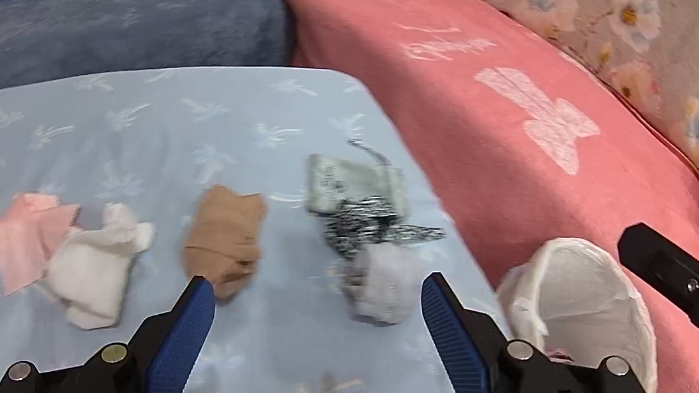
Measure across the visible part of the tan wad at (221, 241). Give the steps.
Actual size: about 5.6 cm
Edge pixels: (189, 230), (262, 256)
Apparent size = sqrt((262 - 189)^2 + (256 - 230)^2) = 77 px
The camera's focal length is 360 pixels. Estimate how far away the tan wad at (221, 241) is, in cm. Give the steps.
Distance from the camera = focal length * actual size / apparent size = 360 * 5.6 / 77 = 26.2 cm
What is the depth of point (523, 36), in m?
0.783
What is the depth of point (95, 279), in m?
0.205
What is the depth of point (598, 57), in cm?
75.4
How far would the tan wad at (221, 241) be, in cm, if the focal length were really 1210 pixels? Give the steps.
Distance from the camera = focal length * actual size / apparent size = 1210 * 5.6 / 77 = 88.0 cm
